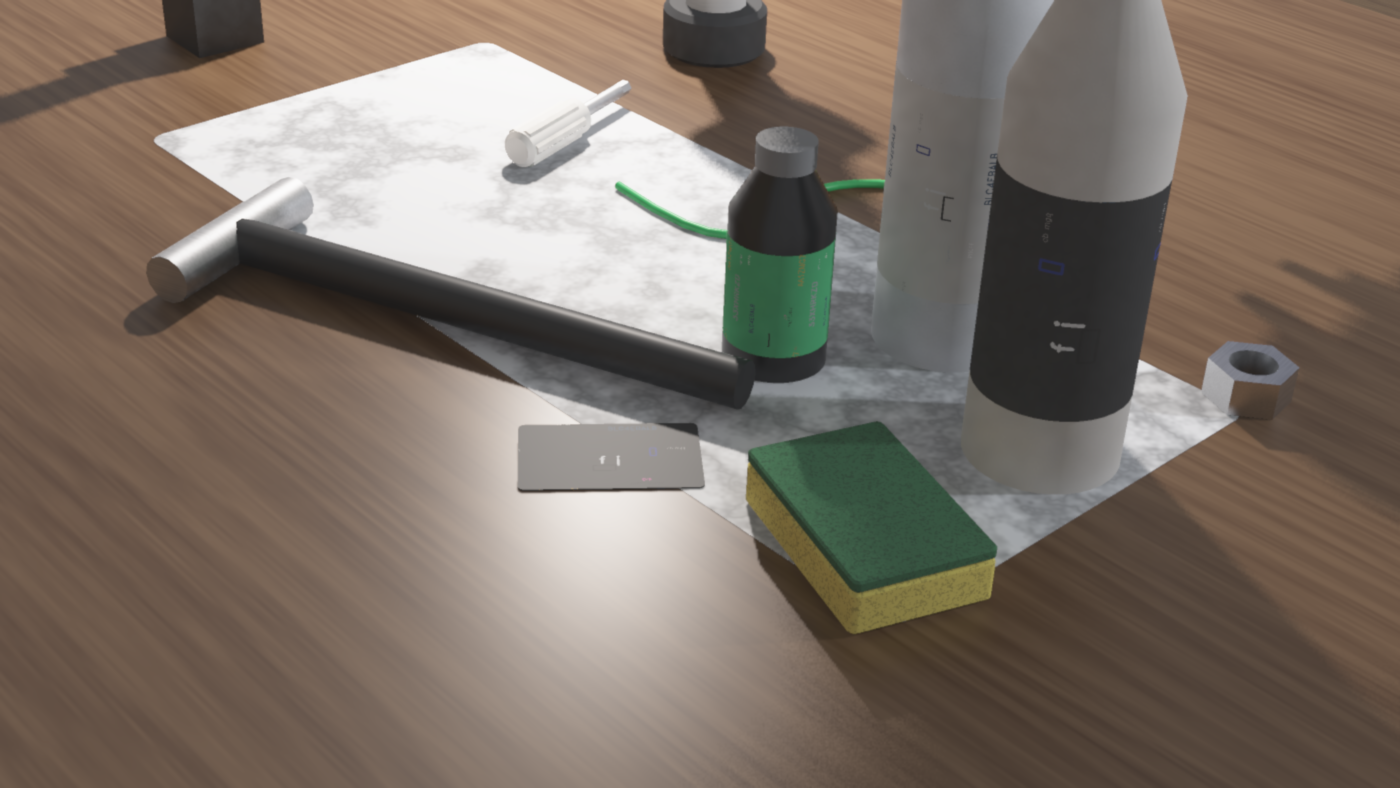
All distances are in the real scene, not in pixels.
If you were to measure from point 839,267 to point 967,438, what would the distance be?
0.192 meters

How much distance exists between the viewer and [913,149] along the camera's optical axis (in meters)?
0.912

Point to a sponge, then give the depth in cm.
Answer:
(869, 526), 80.0 cm

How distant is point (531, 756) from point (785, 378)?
0.962ft

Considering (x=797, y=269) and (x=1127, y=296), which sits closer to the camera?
(x=1127, y=296)

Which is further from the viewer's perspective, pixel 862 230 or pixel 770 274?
pixel 862 230

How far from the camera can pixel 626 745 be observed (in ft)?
2.371

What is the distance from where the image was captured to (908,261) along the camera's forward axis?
3.086ft

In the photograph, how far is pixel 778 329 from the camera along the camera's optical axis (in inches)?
36.68

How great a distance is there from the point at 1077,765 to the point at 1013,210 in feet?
0.788

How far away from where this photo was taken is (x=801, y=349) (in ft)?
3.087

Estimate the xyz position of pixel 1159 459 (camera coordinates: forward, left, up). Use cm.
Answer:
(90.2, -21.9, -3.1)

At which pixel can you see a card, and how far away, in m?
[609,456], 0.887 m

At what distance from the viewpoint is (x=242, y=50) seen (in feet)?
4.235

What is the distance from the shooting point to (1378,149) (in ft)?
3.988

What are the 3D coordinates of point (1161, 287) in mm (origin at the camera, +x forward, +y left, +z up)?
(1048, -256, 59)

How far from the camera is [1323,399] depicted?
0.954 m

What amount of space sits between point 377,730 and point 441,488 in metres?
0.162

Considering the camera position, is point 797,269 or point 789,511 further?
point 797,269
